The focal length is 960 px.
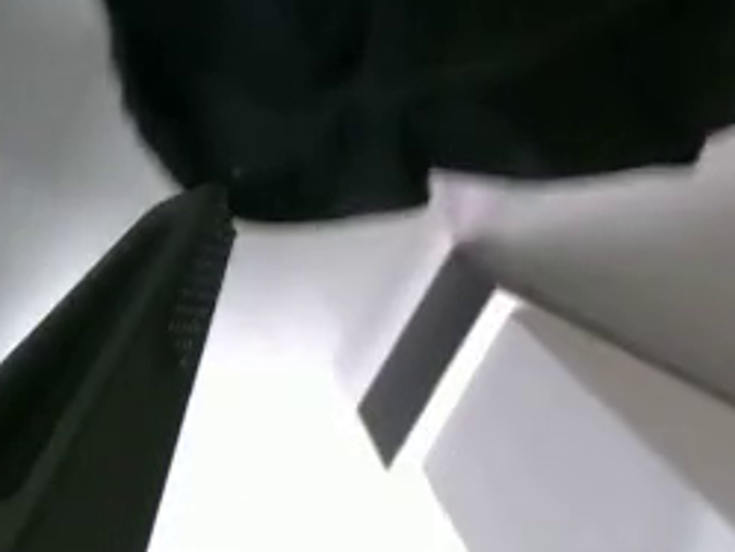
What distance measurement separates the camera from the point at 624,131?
0.766 ft

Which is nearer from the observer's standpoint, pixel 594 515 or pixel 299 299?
pixel 594 515

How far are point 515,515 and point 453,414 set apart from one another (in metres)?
0.115

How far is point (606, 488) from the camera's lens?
0.481m

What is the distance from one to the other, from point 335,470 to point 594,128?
582 mm

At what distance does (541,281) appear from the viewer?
75.7cm

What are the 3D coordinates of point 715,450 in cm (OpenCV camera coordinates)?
(20.3, 10.2, 53.9)

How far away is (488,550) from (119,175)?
1.118 feet

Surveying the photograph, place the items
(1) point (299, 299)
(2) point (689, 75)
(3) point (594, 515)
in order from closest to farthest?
(2) point (689, 75) → (3) point (594, 515) → (1) point (299, 299)

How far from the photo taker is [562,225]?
0.746 meters

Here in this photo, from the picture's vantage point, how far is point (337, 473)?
2.555ft

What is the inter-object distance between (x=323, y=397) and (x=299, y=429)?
3.1 centimetres

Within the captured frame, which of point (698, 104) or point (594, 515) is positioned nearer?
point (698, 104)

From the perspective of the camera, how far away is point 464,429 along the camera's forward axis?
623 millimetres

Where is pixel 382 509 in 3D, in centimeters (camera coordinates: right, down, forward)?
(1.5, 19.2, 80.3)

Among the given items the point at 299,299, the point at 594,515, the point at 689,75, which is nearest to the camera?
the point at 689,75

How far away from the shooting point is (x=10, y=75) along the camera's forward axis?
624 millimetres

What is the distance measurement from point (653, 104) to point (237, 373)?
0.537m

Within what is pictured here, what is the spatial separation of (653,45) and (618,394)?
360 millimetres

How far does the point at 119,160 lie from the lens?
2.157ft

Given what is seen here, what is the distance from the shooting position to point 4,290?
671 millimetres

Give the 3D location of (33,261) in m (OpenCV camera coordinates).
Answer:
(-0.216, -0.011, 0.668)
